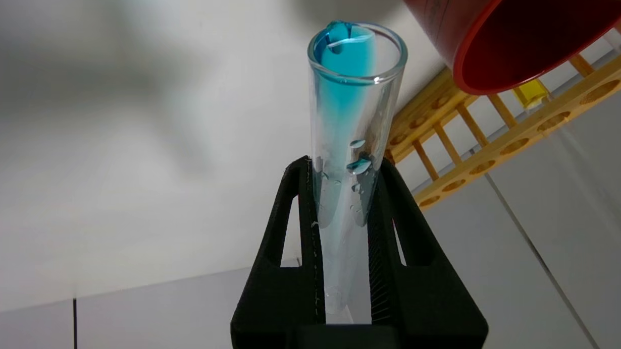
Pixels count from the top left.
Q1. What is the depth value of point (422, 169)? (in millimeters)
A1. 491

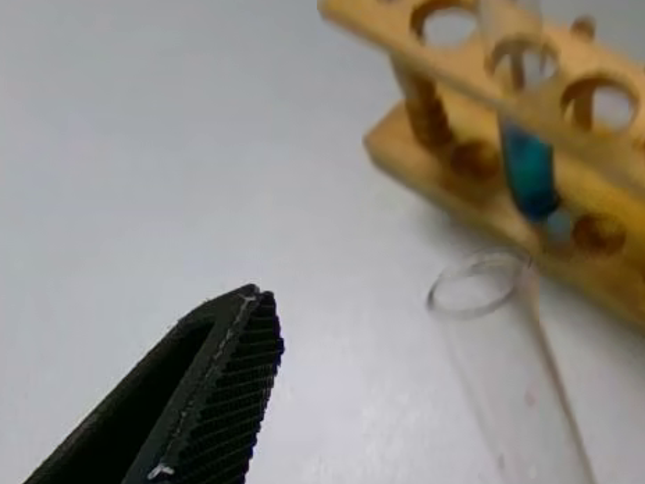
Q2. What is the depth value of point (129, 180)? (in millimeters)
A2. 403

